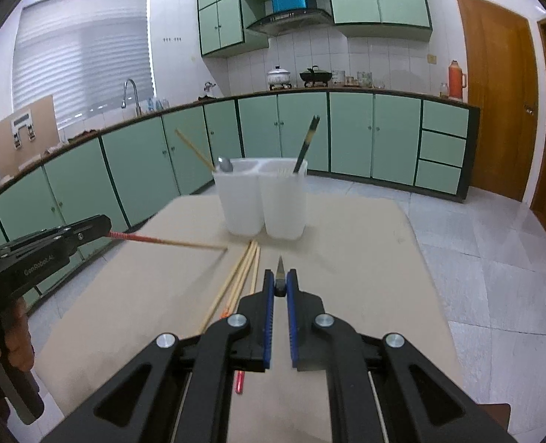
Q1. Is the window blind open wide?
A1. No, it's lowered.

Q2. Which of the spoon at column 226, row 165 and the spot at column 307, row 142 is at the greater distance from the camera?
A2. the spoon

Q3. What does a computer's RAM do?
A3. It temporarily holds the data and programs the computer is currently using.

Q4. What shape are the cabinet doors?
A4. Rectangular

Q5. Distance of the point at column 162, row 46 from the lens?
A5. roughly 1.581m

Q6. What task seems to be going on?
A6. Sorting utensils into a holder

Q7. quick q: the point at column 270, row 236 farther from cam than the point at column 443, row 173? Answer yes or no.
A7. no

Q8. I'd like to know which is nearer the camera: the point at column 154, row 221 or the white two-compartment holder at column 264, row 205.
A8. the white two-compartment holder at column 264, row 205

